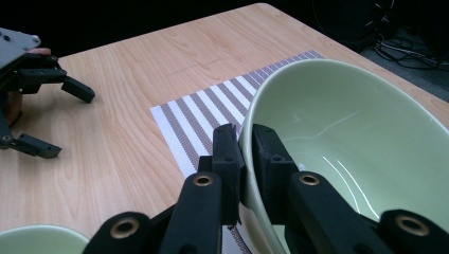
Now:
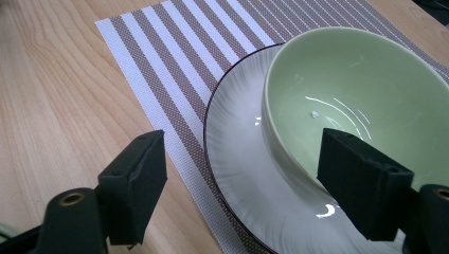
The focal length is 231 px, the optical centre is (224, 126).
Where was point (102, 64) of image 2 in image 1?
[153, 137]
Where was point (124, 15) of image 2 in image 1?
[170, 102]
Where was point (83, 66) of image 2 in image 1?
[139, 139]
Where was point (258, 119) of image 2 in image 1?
hidden
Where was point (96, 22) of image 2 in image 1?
[151, 108]
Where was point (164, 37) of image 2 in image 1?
[198, 116]
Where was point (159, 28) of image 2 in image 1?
[194, 110]
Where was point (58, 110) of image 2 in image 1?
[121, 172]
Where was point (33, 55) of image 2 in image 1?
[107, 133]
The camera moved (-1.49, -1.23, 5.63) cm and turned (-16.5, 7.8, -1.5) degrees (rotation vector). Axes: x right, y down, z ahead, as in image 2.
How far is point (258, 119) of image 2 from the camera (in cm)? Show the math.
Same point in image 1: hidden, so can't triangulate
Depth: about 20.0 cm
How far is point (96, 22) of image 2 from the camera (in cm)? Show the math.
Same point in image 1: (151, 108)
Lens distortion: small
With the camera's turn undone = (151, 108) rotated by (16.5, -7.8, 1.5) degrees = (109, 32)
Shift in x = 109 - 96 = 13 px
Pixels from centre = 109 - 224 = -115 px
Depth = (focal length * move right - pixels from centre * move ahead) / shift = (231 * (-1.49) - (-115) * 5.63) / 13 = (-344.19 - (-647.45)) / 13 = 303.26 / 13 = 23.3 cm
